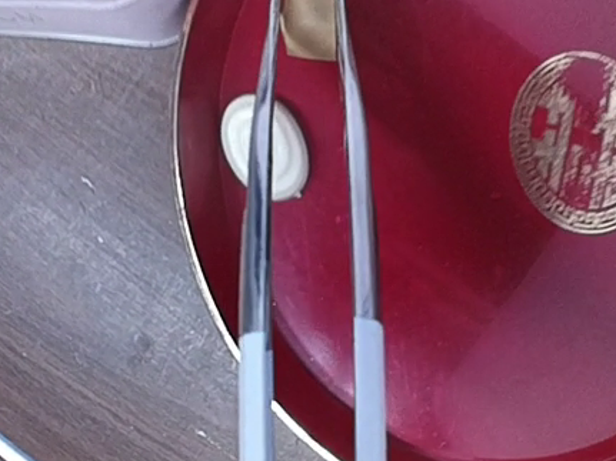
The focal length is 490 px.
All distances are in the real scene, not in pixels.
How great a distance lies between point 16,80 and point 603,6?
24.4cm

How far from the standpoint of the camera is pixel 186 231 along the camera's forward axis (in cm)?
14.8

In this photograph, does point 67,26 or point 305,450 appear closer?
point 67,26

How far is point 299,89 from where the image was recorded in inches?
6.51

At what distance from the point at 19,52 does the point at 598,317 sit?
0.867 ft

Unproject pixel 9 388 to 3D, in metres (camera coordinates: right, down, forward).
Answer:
(-0.140, 0.072, 0.189)

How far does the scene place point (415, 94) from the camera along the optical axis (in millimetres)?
164

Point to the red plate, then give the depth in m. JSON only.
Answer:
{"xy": [486, 347], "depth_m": 0.171}

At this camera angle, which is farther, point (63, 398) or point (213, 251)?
point (63, 398)

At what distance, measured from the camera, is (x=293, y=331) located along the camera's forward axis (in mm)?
174

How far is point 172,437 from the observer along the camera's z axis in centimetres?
18.6

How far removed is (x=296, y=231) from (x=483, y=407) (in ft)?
0.330

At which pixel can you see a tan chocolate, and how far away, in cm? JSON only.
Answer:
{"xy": [310, 22], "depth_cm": 14.1}

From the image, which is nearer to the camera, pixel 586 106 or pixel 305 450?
pixel 586 106

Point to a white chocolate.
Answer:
(279, 147)

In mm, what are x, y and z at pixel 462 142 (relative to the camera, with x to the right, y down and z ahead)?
(55, -32, 165)

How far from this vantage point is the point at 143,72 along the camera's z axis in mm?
173

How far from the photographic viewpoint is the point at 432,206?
168 millimetres

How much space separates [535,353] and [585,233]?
0.050 m

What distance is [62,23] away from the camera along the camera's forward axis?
0.490 ft
